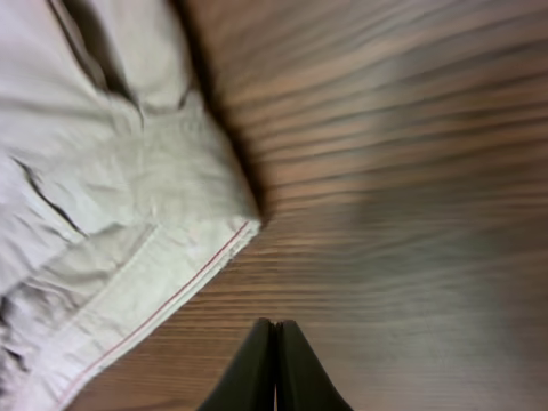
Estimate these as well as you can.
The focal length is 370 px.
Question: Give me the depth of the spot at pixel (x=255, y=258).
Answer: 17.8 centimeters.

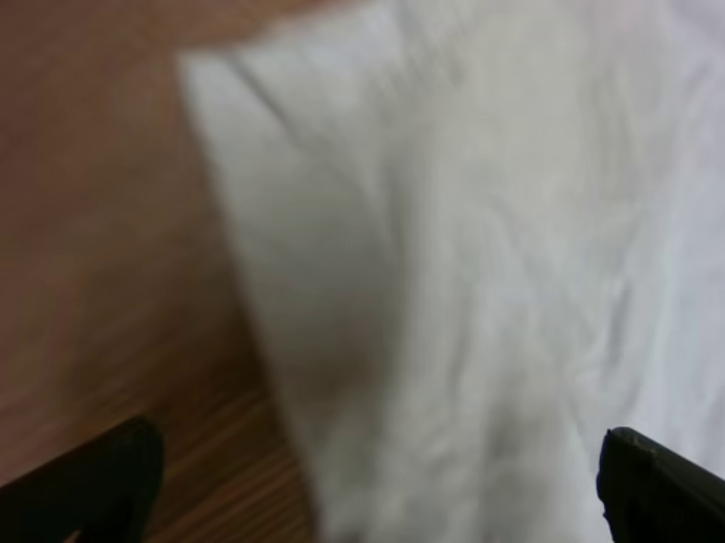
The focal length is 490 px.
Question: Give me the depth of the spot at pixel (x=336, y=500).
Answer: 14.1 centimeters.

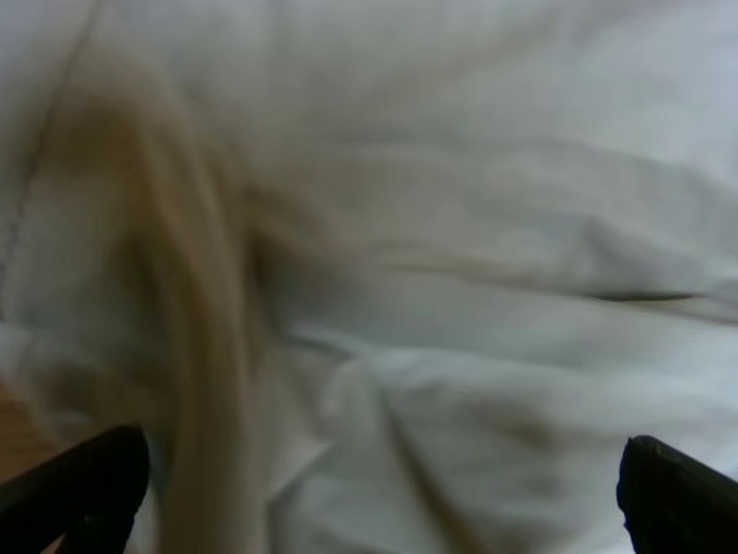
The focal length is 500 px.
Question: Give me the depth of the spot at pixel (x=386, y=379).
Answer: 16.0 centimeters.

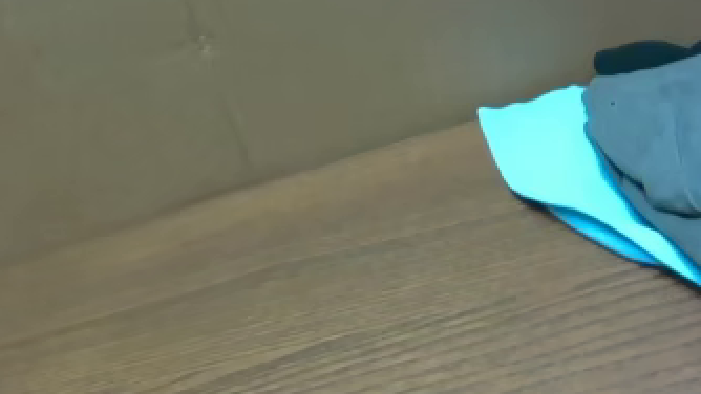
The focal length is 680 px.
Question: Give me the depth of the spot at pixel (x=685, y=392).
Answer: 31.7 centimeters.

